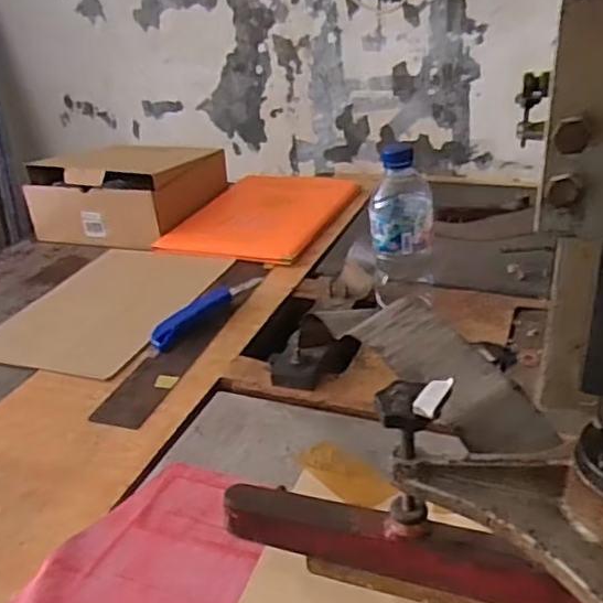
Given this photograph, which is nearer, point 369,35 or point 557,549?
point 557,549

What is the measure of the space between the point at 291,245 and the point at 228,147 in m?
1.072

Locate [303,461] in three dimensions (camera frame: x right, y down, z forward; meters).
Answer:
(0.002, 0.150, 0.625)

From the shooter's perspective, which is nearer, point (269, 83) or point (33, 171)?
point (33, 171)

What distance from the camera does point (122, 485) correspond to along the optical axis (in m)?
0.618

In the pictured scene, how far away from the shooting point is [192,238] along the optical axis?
109.4cm

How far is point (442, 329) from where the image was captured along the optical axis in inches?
20.04

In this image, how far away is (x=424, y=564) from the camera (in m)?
0.416

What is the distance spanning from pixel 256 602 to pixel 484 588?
17.3cm

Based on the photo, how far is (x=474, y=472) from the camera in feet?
1.243

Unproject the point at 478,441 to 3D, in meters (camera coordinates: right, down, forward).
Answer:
(0.113, 0.089, 0.424)

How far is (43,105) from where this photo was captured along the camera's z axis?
2220 millimetres

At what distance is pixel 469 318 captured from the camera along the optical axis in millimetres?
799

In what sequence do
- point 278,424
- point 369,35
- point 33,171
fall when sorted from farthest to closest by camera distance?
point 369,35, point 33,171, point 278,424

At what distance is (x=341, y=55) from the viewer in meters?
1.768

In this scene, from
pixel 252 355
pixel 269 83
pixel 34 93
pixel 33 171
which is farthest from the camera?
pixel 34 93

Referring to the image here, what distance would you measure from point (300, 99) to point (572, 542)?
66.40 inches

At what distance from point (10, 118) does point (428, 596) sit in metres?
2.218

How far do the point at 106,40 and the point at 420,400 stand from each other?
6.623ft

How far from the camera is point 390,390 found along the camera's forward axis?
38.1cm

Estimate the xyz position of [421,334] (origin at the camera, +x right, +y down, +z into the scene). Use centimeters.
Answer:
(9.2, 2.5, 51.1)

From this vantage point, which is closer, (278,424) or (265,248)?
(278,424)

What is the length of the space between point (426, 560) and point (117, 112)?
6.616 ft
